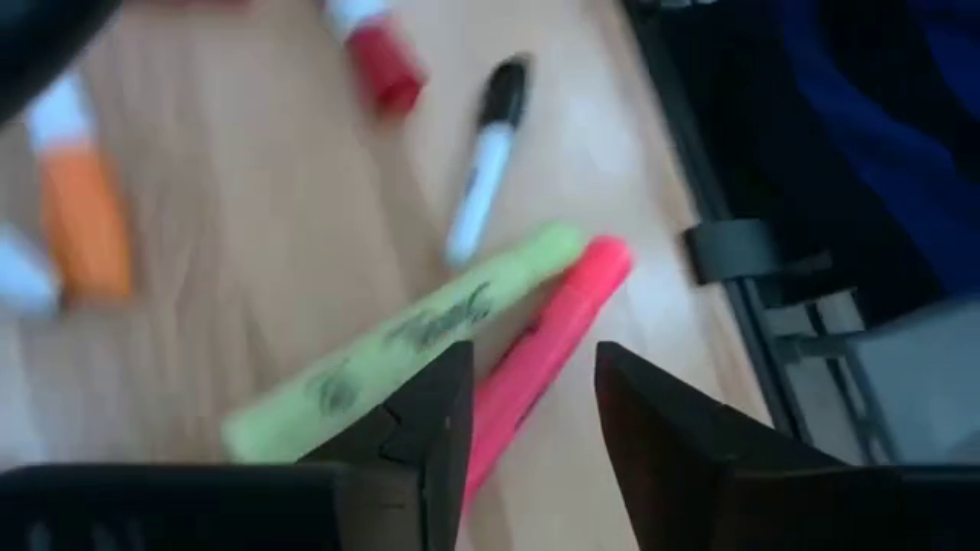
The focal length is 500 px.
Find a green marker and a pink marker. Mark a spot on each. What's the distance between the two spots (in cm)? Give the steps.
Green marker: pixel (317, 403), depth ≈ 11.6 cm
Pink marker: pixel (509, 392), depth ≈ 14.1 cm
Offset in the image plane ≈ 4.6 cm
Depth offset = 14.1 − 11.6 = 2.5 cm
Total distance = √(offset in the image plane² + depth offset²) = √(4.6² + 2.5²) = 5.2 cm
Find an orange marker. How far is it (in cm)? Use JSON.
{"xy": [83, 219], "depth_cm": 11.0}
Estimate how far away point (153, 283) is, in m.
0.12
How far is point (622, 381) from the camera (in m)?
0.09
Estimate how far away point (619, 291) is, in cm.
18.9
